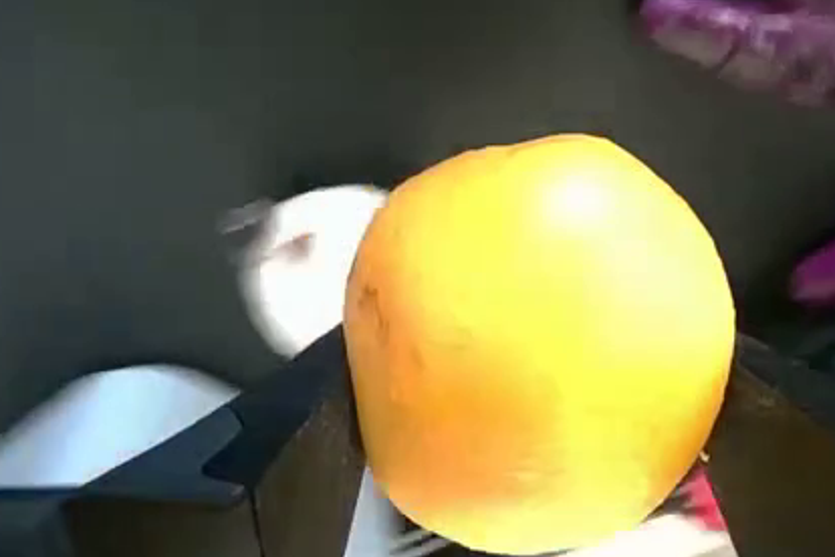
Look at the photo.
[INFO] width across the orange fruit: 2.0 inches
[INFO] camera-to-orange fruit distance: 2.9 inches
